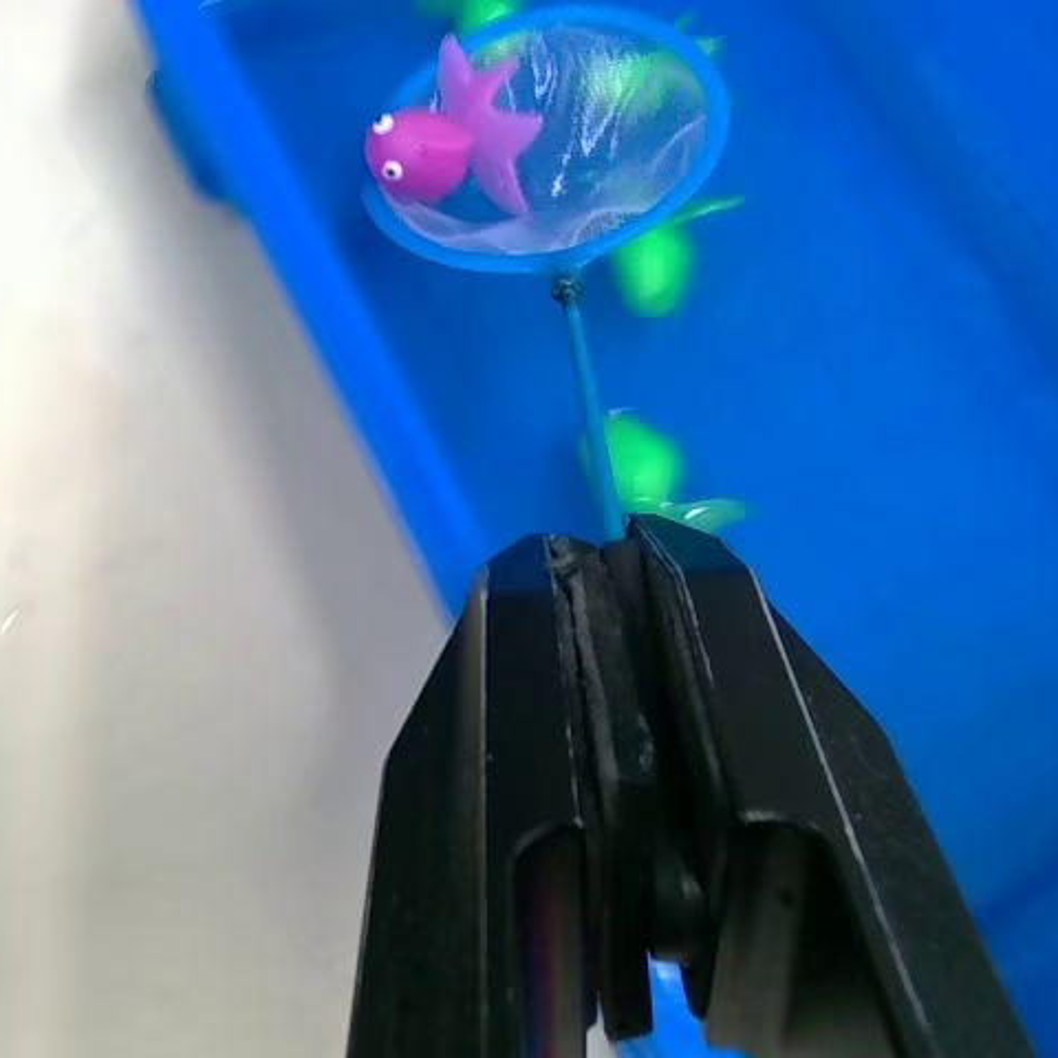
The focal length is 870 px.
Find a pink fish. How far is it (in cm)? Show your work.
Position in the image: (424, 153)
Edge pixels: (443, 197), (466, 58)
Size in pixels = √((466 − 443)² + (197 − 58)²) = 141 px
Physical size ≈ 2.7 cm
Depth = focal length × physical size ÷ size in pixels = 870 × 2.7 ÷ 141 = 16.7 cm
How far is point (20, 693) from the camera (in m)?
0.171
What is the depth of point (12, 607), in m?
0.176
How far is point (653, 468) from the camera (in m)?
0.174
